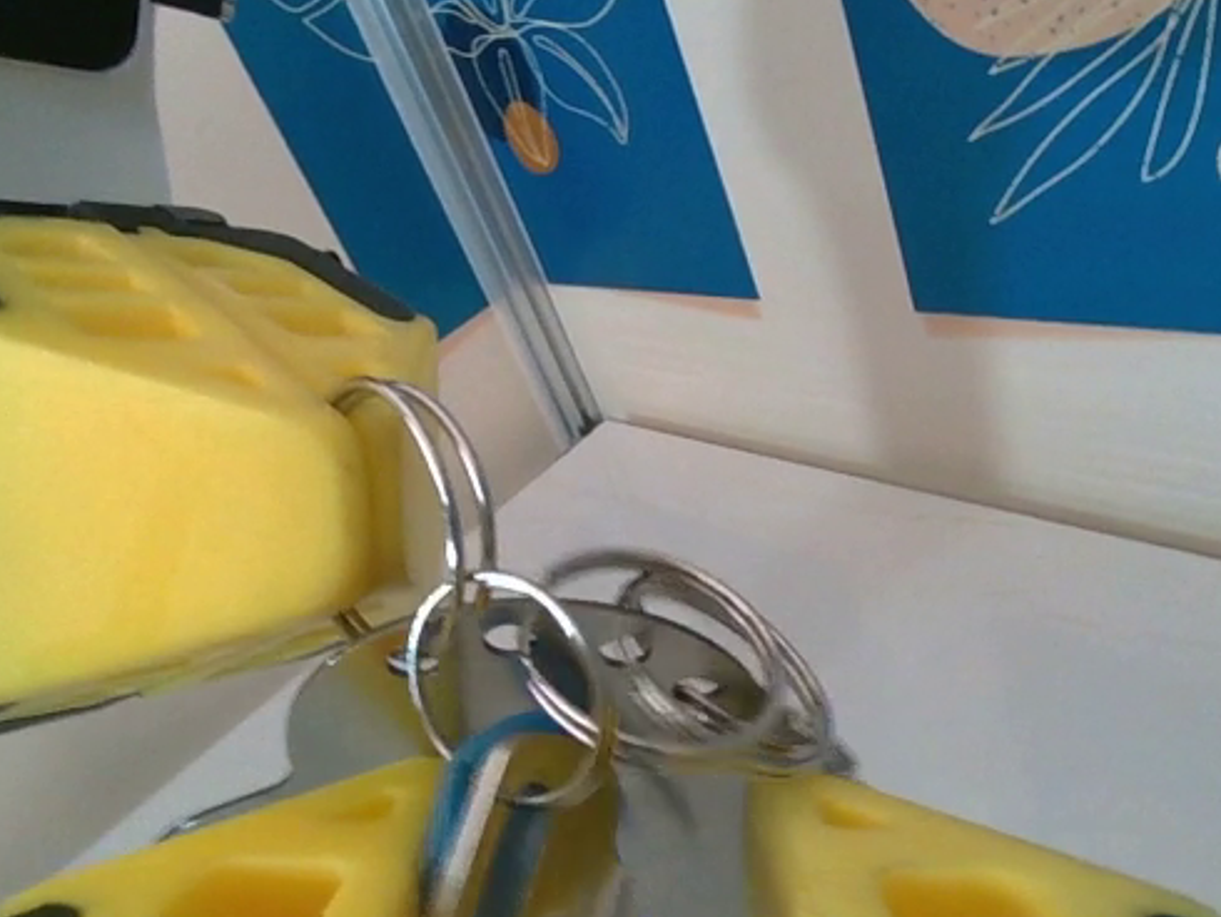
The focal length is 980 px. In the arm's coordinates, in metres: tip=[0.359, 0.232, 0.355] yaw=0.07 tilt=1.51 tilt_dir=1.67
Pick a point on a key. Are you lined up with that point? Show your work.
Key: at (482, 833)
Spot straight below the gripper: (607, 805)
Gap right in the picture ≈ -0.005 m
Gap up in the picture ≈ -0.013 m
Picture right, in the arm's axes = (cos(yaw), sin(yaw)) = (cos(0.07), sin(0.07)) = (0.998, 0.070)
Picture up, in the arm's axes = (-sin(yaw), cos(yaw)) = (-0.070, 0.998)
Move = gap right × picture right + gap up × picture up = -0.005 × (0.998, 0.070) + (-0.013) × (-0.070, 0.998) = (-0.004, -0.013) m
New position = tip + move = (0.359, 0.232) + (-0.004, -0.013) = (0.355, 0.219) m
Distance to move = √((-0.004)² + (-0.013)²) = 0.014 m
Lined up (within 0.02 m)? 0.014 < 0.02, so yes
